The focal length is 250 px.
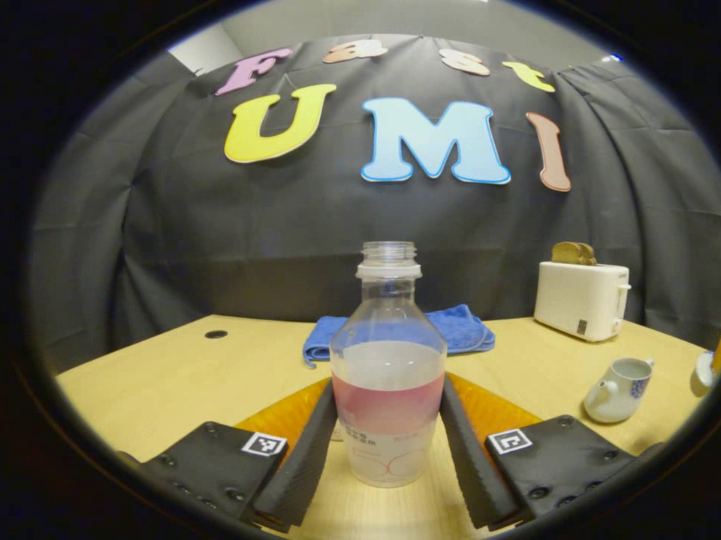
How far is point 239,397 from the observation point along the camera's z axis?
265 mm

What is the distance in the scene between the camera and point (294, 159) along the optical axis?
0.564 metres

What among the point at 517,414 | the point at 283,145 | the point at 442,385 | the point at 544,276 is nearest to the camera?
the point at 517,414

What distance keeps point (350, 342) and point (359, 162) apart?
0.554 metres

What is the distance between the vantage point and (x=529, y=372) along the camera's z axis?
0.278 metres

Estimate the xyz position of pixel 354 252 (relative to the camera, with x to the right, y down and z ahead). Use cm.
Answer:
(-1.4, -4.8, 56.6)

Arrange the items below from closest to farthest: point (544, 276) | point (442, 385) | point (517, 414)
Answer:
point (517, 414)
point (442, 385)
point (544, 276)

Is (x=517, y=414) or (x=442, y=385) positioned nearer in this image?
(x=517, y=414)

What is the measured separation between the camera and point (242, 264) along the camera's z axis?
61.1 cm

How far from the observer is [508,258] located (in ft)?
1.740

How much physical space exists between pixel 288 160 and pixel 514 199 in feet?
2.016

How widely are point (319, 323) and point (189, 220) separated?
0.563m

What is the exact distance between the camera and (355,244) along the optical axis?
56.4 cm

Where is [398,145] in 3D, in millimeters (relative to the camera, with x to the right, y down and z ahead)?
(87, -354, 519)

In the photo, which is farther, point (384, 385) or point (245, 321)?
point (245, 321)

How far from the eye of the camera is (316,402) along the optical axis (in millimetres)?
107

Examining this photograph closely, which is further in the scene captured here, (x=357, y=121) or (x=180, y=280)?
(x=180, y=280)

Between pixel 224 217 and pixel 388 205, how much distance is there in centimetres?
46.6

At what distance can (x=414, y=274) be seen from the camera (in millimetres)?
112

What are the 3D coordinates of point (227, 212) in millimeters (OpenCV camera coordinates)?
(-388, -187, 597)

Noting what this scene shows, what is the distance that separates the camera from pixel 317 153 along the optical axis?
55.4 cm

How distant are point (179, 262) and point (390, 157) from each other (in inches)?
29.17
